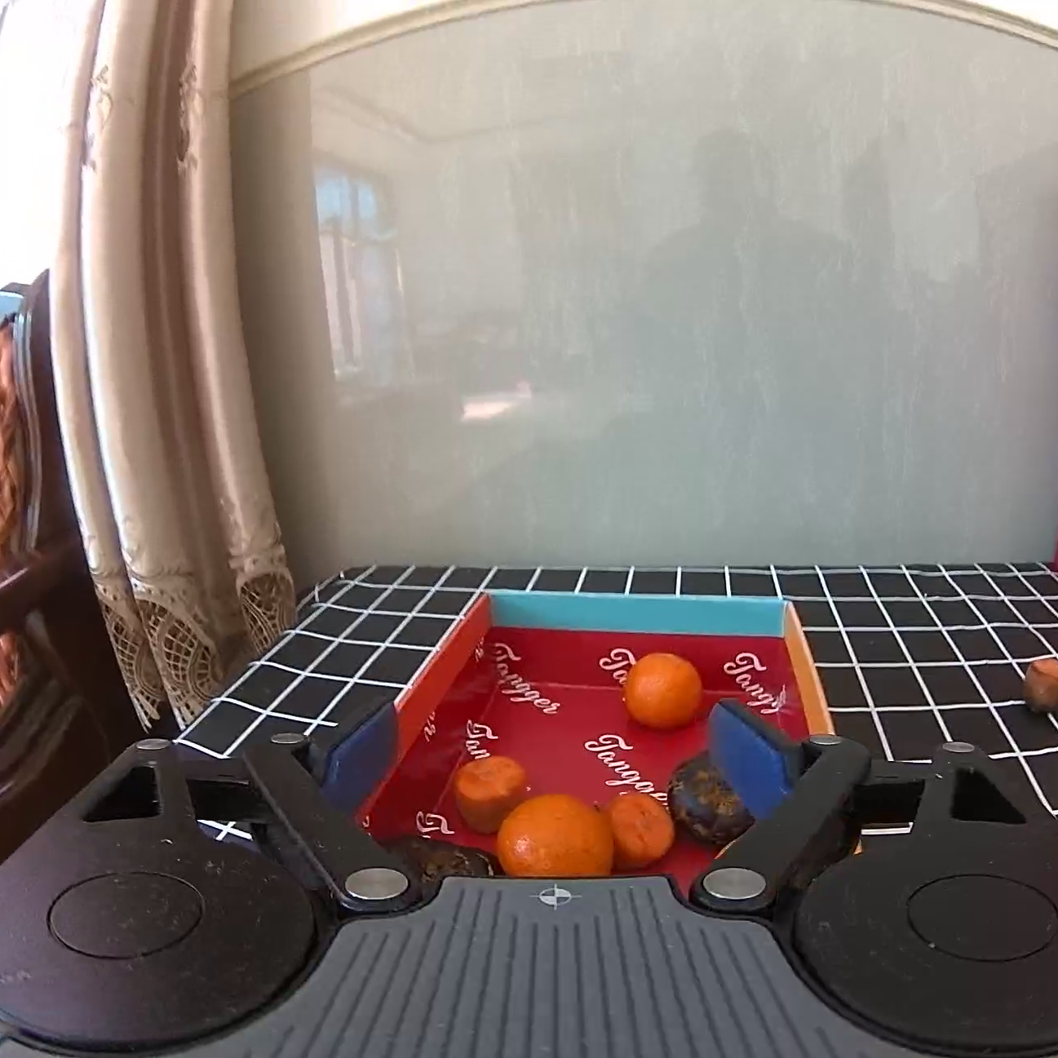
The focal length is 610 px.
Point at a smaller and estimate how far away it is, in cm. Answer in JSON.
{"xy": [665, 689], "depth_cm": 27.8}
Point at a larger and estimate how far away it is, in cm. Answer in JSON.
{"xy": [555, 836], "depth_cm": 18.4}
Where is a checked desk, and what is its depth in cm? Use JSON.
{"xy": [924, 651], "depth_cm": 32.9}
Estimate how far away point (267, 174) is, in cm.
46.1
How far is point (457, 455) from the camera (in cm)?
53.1
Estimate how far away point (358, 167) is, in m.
0.448
